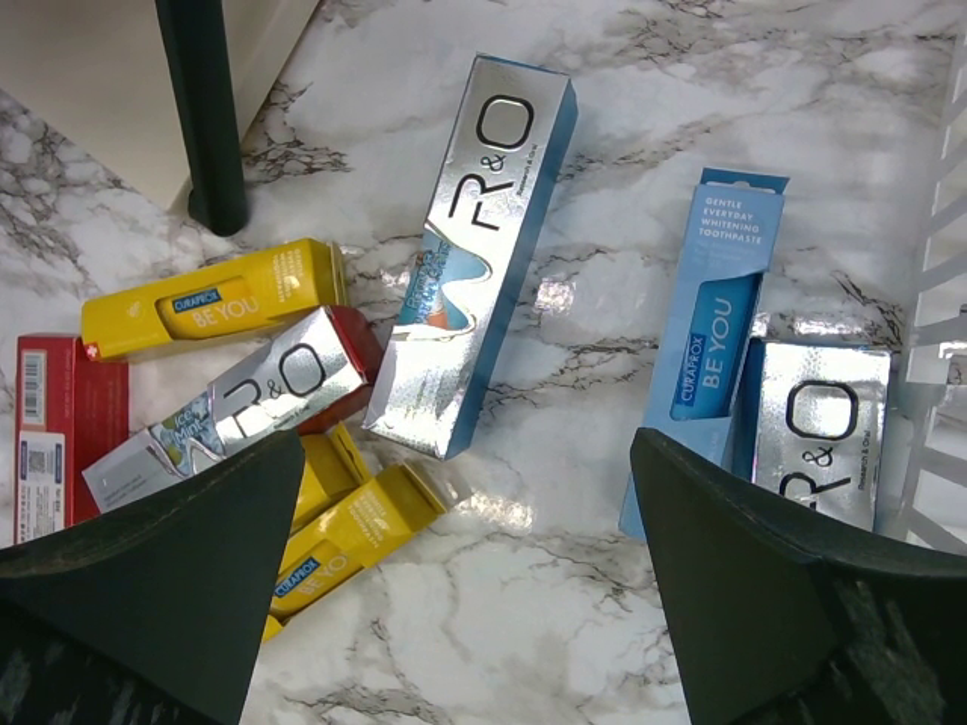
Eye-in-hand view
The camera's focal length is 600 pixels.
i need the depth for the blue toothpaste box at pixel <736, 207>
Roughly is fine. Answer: 250 mm
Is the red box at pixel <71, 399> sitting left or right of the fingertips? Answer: left
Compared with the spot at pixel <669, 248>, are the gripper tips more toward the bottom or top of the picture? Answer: bottom
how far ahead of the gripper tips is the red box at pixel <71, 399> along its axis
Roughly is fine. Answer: 127 mm
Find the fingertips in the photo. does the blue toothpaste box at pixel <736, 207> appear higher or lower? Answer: higher
